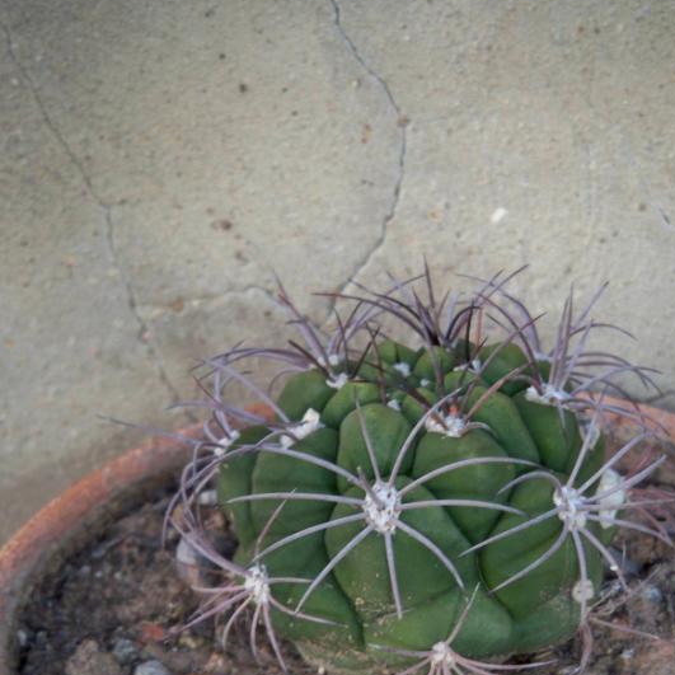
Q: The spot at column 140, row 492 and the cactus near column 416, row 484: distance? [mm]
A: Just about 179 mm.
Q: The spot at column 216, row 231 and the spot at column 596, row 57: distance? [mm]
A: Just about 152 mm.
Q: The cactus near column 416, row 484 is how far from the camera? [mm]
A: 457 mm or so.
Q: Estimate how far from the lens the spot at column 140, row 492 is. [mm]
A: Depth: 606 mm.
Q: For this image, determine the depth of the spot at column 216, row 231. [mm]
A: Estimated at 628 mm.
